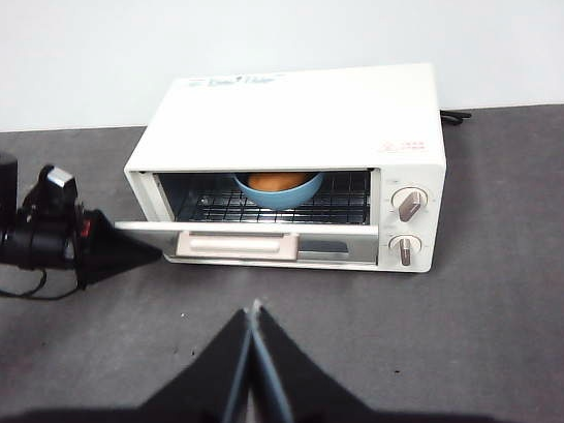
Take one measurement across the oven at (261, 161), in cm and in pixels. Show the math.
Real span ≈ 35.3 cm
Edges: (130, 156), (446, 170)
Span in pixels = √((446 − 130)² + (170 − 156)²) = 316 px
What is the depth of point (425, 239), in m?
0.55
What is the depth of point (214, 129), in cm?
57.1
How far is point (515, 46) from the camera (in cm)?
77.1
